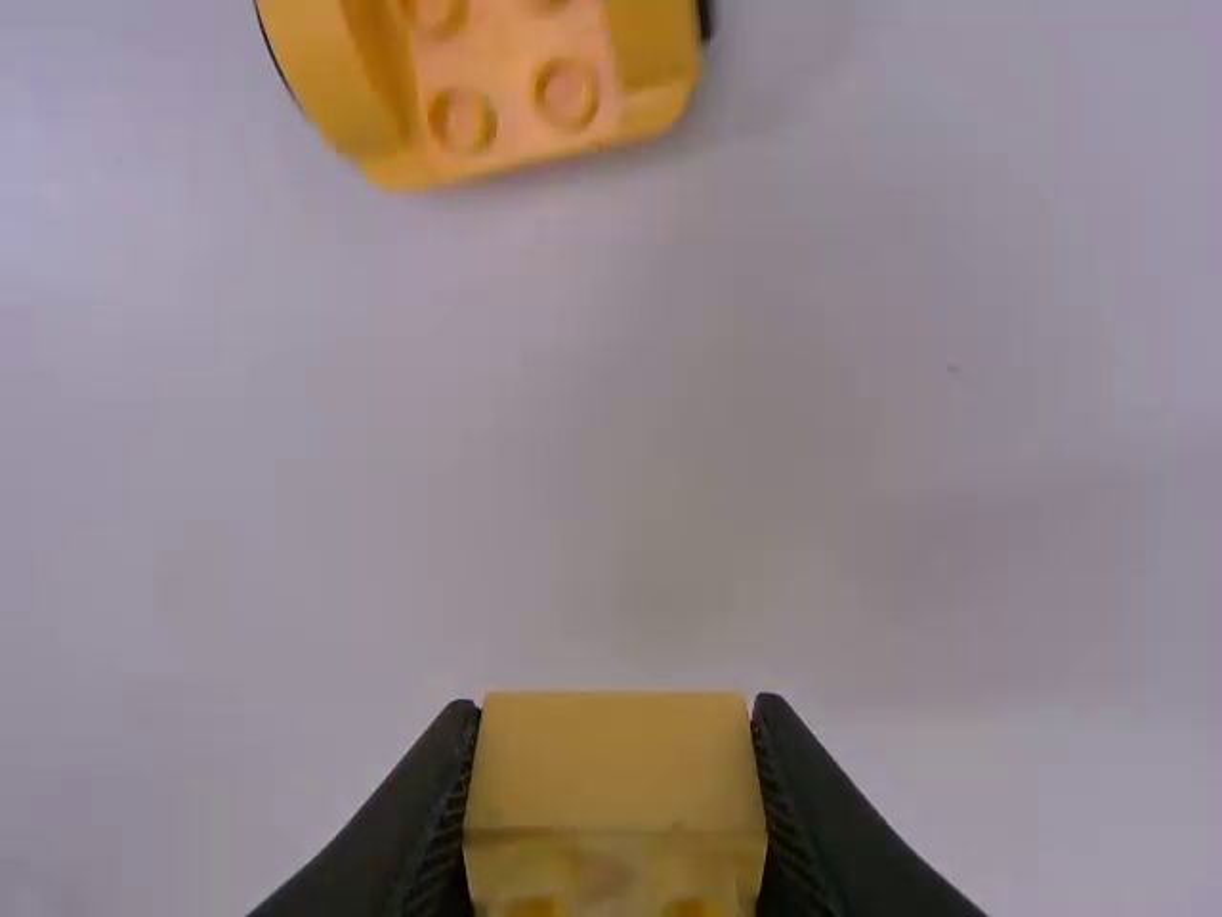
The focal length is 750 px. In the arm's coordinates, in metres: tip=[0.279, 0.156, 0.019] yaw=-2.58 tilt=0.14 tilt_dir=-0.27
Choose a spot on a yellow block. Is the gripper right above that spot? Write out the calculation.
Yellow block: pixel (611, 774)
Where the gripper would land: (618, 742)
Gap right in the picture ≈ 0.001 m
Gap up in the picture ≈ 0.005 m (as if seen from straight overhead; perspective puts the point's pixel below the landing spot)
Picture right, in the arm's axes = (cos(yaw), sin(yaw)) = (cos(-2.58), sin(-2.58)) = (-0.846, -0.533)
Picture up, in the arm's axes = (-sin(yaw), cos(yaw)) = (0.533, -0.846)
Move = gap right × picture right + gap up × picture up = 0.001 × (-0.846, -0.533) + 0.005 × (0.533, -0.846) = (0.002, -0.005) m
New position = tip + move = (0.279, 0.156) + (0.002, -0.005) = (0.281, 0.151) m
Distance to move = √(0.002² + (-0.005)²) = 0.005 m
Lined up (within 0.02 m)? 0.005 < 0.02, so yes
